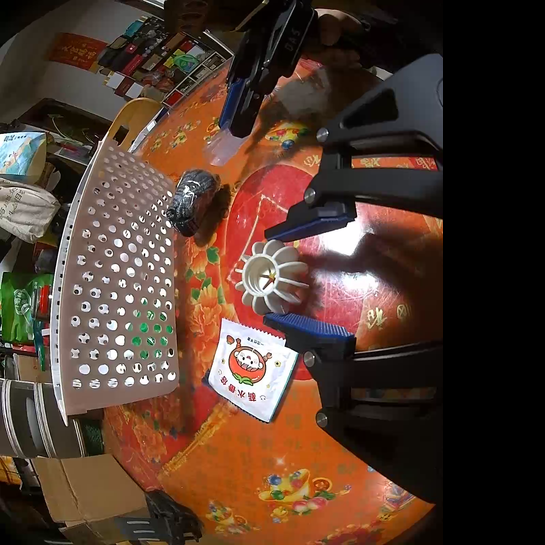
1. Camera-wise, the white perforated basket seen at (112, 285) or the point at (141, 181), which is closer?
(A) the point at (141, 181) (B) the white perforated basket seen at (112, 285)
B
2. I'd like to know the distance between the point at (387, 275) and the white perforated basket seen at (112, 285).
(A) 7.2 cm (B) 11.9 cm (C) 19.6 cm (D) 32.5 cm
C
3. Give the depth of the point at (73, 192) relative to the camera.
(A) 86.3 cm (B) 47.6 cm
A
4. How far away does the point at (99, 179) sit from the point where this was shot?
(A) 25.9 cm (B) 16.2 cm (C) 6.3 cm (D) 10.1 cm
B
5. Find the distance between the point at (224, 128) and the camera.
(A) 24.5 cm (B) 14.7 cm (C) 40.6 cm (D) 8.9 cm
B
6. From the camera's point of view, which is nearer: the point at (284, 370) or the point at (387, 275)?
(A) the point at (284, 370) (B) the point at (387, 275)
B
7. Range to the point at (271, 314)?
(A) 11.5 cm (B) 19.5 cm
A
